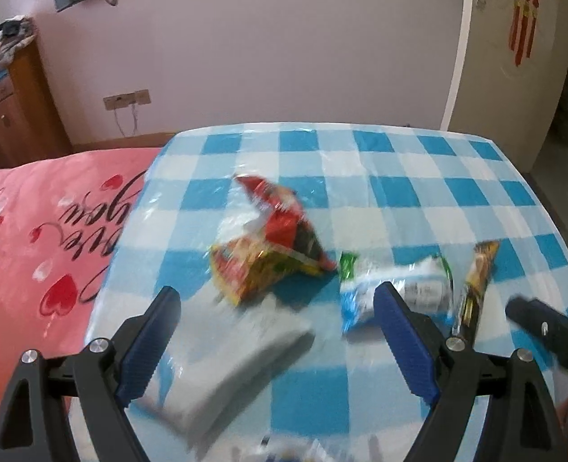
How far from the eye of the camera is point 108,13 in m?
0.88

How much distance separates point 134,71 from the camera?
46.36 inches

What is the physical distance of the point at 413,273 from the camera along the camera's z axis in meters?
0.20

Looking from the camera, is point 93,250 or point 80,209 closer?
point 93,250

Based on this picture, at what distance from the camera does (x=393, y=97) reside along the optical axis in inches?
49.50

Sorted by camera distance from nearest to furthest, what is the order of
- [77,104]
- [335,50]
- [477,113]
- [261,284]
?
[261,284]
[477,113]
[335,50]
[77,104]

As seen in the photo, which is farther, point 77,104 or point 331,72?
point 77,104

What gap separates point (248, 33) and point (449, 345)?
1.39m

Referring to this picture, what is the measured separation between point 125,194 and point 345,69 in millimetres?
1178

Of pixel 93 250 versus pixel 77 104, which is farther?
pixel 77 104

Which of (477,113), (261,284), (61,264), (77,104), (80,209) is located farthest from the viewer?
(77,104)

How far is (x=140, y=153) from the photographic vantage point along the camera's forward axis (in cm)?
58.0

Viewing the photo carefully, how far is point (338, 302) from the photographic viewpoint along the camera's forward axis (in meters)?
0.23

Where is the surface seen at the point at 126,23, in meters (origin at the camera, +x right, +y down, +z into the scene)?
(-0.822, -1.069, 0.951)

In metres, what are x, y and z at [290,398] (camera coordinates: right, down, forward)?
(0.005, 0.123, 0.176)

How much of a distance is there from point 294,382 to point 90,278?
0.37 meters

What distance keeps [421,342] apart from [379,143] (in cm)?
36.4

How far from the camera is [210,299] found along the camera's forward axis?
0.21m

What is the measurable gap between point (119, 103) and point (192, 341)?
1693 millimetres

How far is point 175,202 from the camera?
309mm

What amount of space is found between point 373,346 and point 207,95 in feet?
4.80

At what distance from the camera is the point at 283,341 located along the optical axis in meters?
0.19

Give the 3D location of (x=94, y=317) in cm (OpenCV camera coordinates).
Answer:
(-18.0, 8.6, 21.0)
